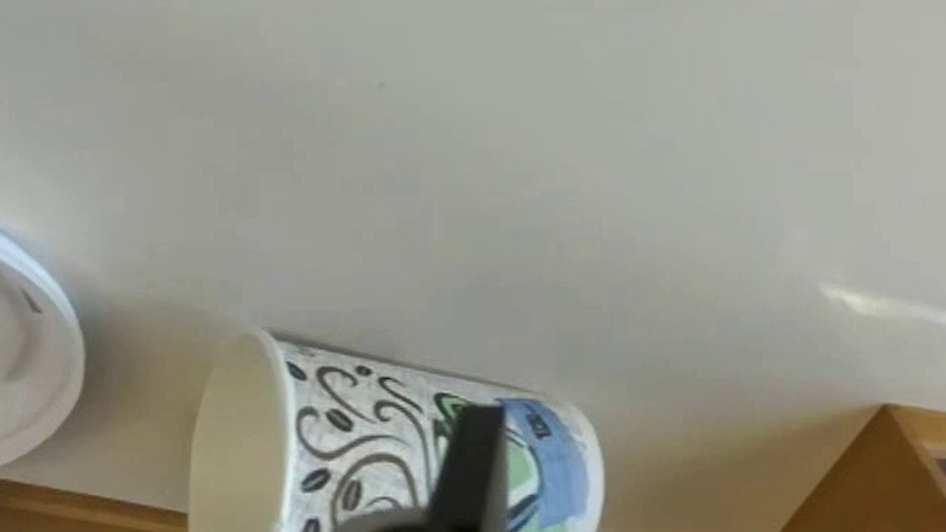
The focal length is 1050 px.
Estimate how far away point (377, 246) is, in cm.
31.8
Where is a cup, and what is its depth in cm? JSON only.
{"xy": [323, 430], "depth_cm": 28.5}
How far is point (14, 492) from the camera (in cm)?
33.7
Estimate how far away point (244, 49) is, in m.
0.266
